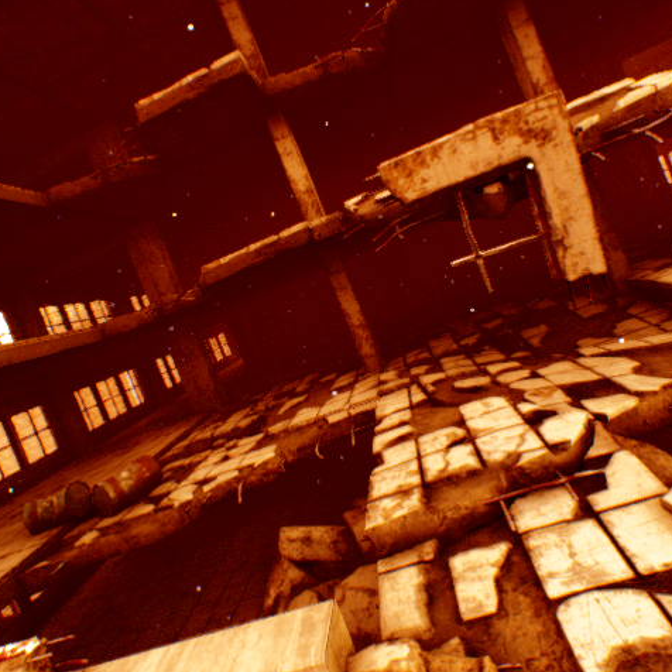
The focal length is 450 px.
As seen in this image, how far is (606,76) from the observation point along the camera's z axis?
15.0 meters

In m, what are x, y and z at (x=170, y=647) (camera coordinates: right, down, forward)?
(-1.09, 2.02, 3.09)

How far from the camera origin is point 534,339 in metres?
8.61

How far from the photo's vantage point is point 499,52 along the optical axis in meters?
10.8

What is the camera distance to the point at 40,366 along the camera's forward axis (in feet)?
30.5

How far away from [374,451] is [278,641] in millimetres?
2843

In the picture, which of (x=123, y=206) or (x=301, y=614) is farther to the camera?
(x=123, y=206)

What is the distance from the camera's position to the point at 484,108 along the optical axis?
15.0 m

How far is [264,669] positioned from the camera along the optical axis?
2585 mm

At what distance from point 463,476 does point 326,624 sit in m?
1.91

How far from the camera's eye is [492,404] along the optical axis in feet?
17.6

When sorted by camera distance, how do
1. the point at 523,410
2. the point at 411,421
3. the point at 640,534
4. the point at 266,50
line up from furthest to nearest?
the point at 266,50, the point at 411,421, the point at 523,410, the point at 640,534

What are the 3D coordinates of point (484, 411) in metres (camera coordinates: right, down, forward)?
(1.67, 0.83, 5.24)

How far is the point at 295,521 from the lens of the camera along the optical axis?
37.0 feet

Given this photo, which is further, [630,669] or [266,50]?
[266,50]

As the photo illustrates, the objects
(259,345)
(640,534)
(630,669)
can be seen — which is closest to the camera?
(630,669)

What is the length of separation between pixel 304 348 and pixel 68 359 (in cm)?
883

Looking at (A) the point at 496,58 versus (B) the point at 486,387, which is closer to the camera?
(B) the point at 486,387

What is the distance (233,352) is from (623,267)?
908 inches

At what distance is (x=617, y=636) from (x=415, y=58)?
9.89 m

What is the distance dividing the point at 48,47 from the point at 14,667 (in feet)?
34.5

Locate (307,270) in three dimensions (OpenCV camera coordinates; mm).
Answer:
(-848, -1935, 12901)

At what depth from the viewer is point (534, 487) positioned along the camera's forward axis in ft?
12.4
